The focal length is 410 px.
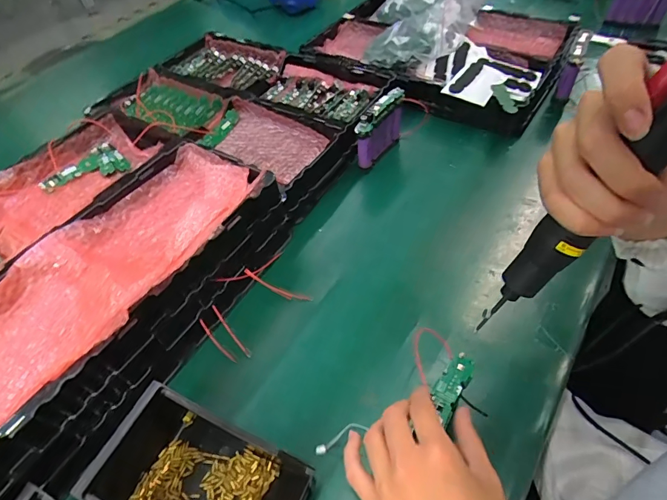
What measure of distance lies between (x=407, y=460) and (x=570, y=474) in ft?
1.018

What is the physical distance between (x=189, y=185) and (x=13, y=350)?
0.878 feet

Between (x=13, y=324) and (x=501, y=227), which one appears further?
(x=501, y=227)

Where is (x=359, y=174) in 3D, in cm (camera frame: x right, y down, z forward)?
(4.1, -11.7, 64.1)

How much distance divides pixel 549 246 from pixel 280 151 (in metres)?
0.486

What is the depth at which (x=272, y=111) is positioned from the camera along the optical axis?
68.2cm

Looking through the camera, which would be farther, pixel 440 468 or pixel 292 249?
pixel 292 249

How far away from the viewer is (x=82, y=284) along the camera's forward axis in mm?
442

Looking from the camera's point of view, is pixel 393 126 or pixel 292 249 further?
pixel 393 126

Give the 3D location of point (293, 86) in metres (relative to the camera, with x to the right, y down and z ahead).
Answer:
(-0.072, -0.296, 0.746)

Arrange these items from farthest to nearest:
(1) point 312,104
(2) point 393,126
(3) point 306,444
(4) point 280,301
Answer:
1. (1) point 312,104
2. (2) point 393,126
3. (4) point 280,301
4. (3) point 306,444

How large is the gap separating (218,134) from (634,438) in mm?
705

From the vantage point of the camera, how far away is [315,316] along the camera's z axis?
1.685 ft

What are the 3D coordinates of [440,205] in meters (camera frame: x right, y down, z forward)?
(0.160, -0.066, 0.615)

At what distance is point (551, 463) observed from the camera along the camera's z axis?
480 mm

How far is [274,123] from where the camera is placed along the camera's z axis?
2.248 feet

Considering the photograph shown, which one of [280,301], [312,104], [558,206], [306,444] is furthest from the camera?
[312,104]

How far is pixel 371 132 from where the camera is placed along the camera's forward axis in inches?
23.39

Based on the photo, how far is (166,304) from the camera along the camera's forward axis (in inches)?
16.99

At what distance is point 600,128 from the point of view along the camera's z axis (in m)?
0.212

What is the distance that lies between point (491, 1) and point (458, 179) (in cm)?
33.1

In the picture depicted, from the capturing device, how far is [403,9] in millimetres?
789

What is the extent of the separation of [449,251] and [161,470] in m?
0.421
